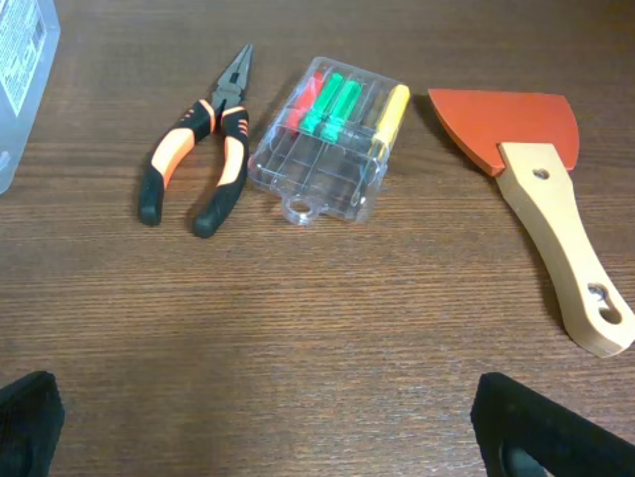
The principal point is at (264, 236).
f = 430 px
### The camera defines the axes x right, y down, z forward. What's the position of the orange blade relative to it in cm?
14.5, -7.7, 27.7

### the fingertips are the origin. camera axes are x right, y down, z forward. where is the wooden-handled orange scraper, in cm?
15.8, -10.4, 17.8

